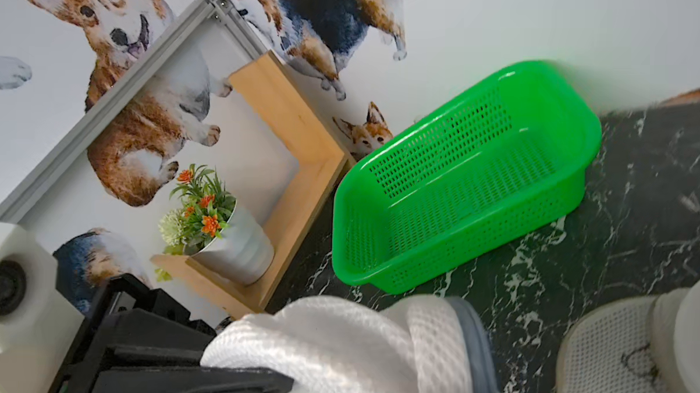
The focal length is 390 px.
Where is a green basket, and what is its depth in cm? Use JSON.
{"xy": [476, 177], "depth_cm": 64.9}
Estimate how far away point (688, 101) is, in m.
0.508
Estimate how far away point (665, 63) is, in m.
0.513
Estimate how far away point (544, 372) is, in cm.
42.1
